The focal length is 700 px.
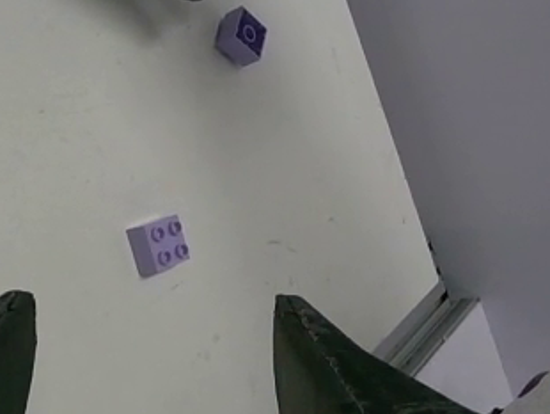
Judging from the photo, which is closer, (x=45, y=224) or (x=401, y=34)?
(x=45, y=224)

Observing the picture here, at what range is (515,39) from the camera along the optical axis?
712 millimetres

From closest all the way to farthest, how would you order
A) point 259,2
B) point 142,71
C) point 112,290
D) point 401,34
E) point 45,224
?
point 45,224 < point 112,290 < point 142,71 < point 259,2 < point 401,34

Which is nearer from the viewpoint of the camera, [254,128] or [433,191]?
[254,128]

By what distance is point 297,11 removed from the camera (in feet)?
2.14

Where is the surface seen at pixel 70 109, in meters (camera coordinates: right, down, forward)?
(-0.131, -0.063, 0.435)

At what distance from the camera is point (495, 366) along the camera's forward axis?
83.7cm

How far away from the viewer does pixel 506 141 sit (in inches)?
29.59

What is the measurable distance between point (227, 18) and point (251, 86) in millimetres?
58

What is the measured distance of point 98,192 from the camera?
1.448 feet

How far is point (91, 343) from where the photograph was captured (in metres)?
0.42

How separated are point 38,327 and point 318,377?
0.33m

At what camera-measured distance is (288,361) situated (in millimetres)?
126

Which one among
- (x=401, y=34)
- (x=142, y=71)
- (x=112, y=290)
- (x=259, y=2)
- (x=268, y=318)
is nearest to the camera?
(x=112, y=290)

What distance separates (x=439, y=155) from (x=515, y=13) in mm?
165

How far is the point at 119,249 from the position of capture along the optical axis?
1.471 ft

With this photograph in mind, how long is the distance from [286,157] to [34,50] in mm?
247

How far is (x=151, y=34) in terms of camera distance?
0.50m

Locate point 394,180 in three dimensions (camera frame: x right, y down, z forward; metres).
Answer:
(0.120, -0.027, 0.738)

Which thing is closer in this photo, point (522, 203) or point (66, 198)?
point (66, 198)

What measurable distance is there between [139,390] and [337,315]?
0.23m

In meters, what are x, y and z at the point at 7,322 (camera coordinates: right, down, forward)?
(-0.048, 0.021, 0.120)

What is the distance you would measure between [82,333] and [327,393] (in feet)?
1.14
